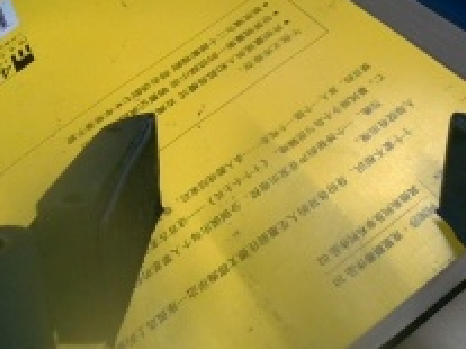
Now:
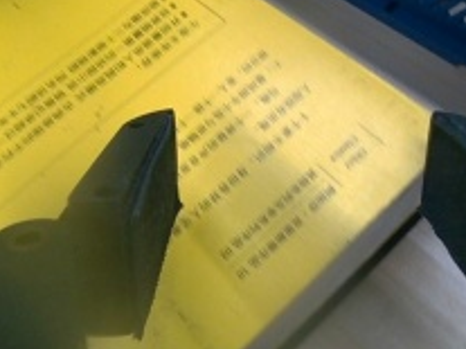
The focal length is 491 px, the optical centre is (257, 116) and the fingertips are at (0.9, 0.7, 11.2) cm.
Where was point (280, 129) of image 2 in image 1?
[381, 142]
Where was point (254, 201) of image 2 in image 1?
[353, 210]
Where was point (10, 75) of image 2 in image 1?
[116, 69]
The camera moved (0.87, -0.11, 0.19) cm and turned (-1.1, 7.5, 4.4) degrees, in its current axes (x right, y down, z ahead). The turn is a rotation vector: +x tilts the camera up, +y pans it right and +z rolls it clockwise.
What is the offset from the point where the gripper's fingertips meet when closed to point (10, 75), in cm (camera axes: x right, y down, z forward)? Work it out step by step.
In image 1: (116, 69)
Lens distortion: small
Corrected for the turn = (116, 69) rotated by (1.1, -7.5, -4.4) degrees = (39, 71)
Disparity in x = 39 - 10 = 29 px
Pixels from centre = 39 - 257 = -218 px
Depth = (focal length × move right - pixels from centre × move ahead) / disparity = (491 × 0.87 - (-218) × 0.19) / 29 = (427.17 - (-41.42)) / 29 = 468.59 / 29 = 16.2 cm
Right of the camera = (x - centre x) × depth / focal length = (10 - 257) × 16.2 / 491 = -8.1 cm
Down from the camera = (y - centre y) × depth / focal length = (75 - 116) × 16.2 / 491 = -1.4 cm
From the fingertips = (right, down, depth) - fingertips = (-8.1, -1.4, 16.2) - (0.9, 0.7, 11.2) = (-9.0, -2.1, 5.0) cm
Between the fingers? no
